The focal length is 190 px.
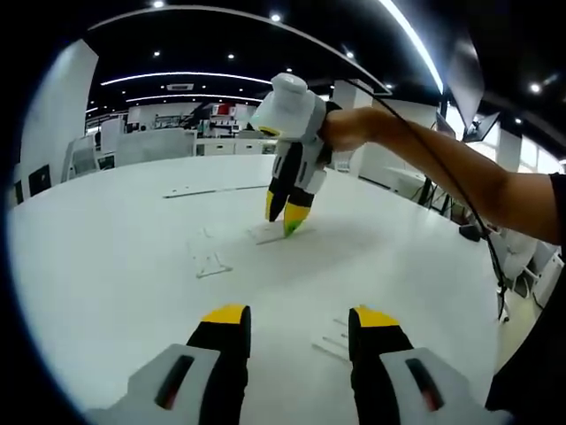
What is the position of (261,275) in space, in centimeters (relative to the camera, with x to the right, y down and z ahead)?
(-3.6, 6.0, 18.8)

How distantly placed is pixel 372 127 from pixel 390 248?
189 millimetres

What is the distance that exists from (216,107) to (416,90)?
5.70 meters

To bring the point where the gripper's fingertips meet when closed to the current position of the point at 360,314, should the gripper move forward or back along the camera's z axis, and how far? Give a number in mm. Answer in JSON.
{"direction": "back", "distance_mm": 33}

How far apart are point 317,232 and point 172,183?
0.40 meters

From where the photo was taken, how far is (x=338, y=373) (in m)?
0.10

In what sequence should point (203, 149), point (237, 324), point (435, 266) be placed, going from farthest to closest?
point (203, 149) > point (435, 266) > point (237, 324)

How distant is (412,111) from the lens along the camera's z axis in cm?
346.8

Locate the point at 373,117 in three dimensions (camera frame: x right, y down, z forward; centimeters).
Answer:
(9.9, -12.7, 19.6)

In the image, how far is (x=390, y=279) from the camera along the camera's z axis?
0.20 m

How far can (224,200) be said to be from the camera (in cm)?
35.7

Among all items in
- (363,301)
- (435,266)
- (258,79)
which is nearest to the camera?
(363,301)

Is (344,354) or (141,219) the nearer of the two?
(344,354)

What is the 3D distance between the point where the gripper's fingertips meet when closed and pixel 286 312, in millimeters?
42

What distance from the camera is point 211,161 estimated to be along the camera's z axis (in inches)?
29.13

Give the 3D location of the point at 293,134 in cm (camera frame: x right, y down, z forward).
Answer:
(-0.2, -9.4, 19.5)

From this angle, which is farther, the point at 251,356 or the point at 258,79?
the point at 258,79

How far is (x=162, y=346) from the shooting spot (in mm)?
89

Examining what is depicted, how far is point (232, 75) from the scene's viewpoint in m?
3.60

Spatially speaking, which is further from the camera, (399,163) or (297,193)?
(399,163)

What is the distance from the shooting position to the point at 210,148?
2.04 m

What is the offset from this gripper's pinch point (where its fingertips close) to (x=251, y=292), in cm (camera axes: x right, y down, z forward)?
(-3.9, 2.0, 4.0)

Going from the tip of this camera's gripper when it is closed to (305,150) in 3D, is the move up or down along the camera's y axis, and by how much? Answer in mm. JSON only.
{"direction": "up", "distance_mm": 133}

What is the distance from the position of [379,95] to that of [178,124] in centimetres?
592.2

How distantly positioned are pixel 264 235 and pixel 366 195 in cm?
40.7

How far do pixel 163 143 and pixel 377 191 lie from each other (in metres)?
1.18

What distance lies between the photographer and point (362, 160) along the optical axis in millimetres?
4250
